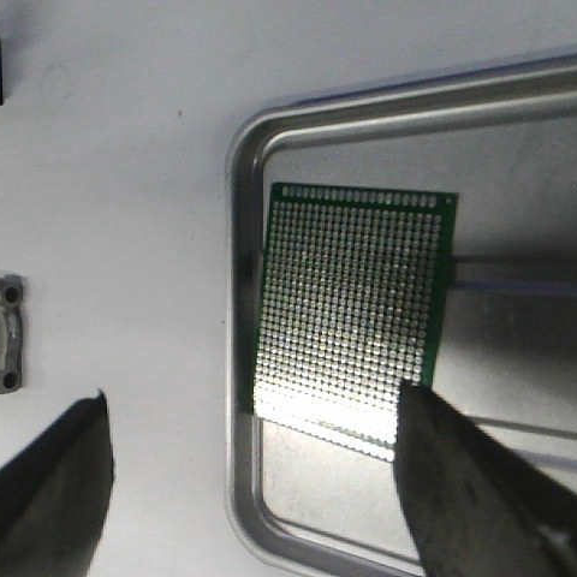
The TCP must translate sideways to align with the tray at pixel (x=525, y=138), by 6.9 cm right.
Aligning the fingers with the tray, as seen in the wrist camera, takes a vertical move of 5.0 cm up.
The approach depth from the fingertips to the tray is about 5.7 cm.
